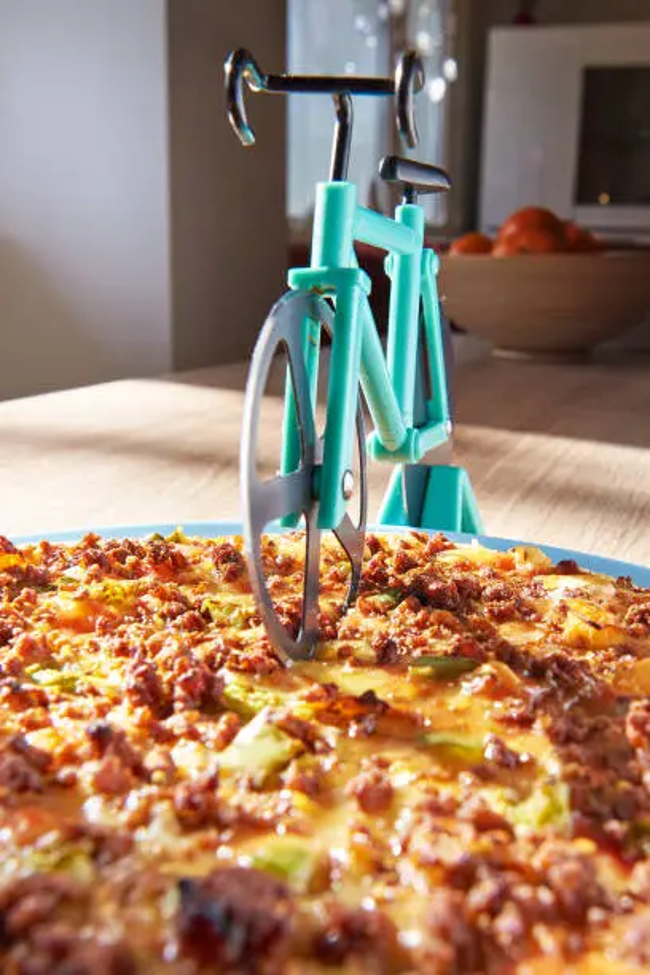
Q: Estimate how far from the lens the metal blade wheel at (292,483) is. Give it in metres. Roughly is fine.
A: 0.33 m, roughly.
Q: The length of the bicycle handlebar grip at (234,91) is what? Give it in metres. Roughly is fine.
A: I'd put the bicycle handlebar grip at (234,91) at 0.02 m.
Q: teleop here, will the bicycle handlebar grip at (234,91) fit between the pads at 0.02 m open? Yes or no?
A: yes
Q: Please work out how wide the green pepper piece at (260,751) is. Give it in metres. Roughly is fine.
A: 0.01 m, roughly.
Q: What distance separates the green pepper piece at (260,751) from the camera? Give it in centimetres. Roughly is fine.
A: I'd estimate 31 cm.
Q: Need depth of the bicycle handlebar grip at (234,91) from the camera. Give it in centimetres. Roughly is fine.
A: 34 cm, roughly.
